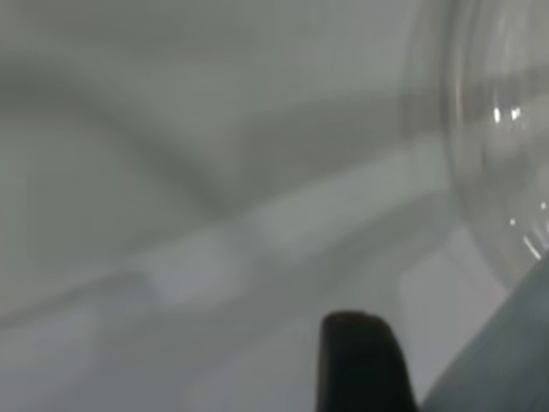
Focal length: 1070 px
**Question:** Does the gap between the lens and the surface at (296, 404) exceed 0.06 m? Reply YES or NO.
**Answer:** YES

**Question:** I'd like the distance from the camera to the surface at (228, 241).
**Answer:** approximately 0.173 m

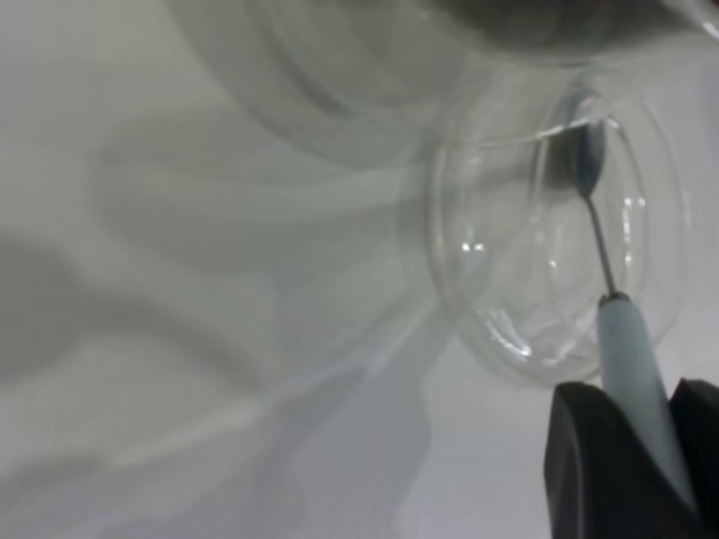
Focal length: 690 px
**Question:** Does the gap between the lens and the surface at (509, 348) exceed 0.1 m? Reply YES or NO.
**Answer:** YES

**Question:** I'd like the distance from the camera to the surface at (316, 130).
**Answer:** approximately 0.163 m

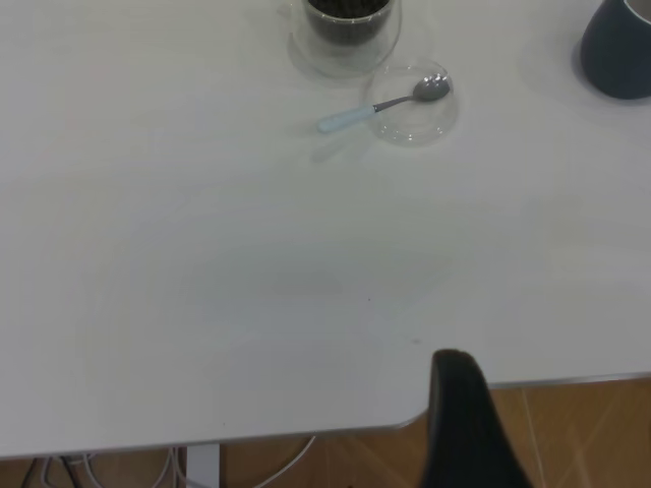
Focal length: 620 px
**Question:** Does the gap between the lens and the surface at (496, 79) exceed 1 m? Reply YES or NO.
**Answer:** NO

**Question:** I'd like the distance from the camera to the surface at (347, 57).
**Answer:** approximately 0.565 m

